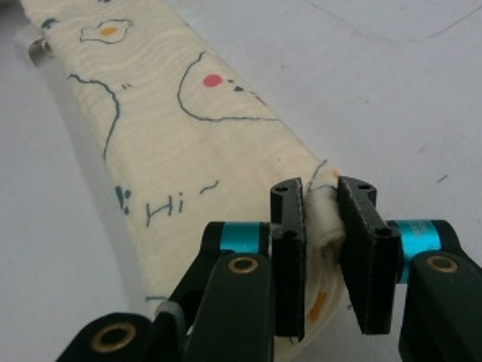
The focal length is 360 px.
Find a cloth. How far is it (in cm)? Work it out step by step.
Pixel: (201, 147)
Endpoints: (117, 197), (284, 126)
Apparent size = √((284 − 117)² + (197 − 126)²) = 181 px
Physical size ≈ 6.7 cm
Depth = focal length × physical size ÷ apparent size = 360 × 6.7 ÷ 181 = 13.3 cm
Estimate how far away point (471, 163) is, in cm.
12.8
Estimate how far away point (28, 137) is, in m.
0.197
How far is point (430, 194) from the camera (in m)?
0.126
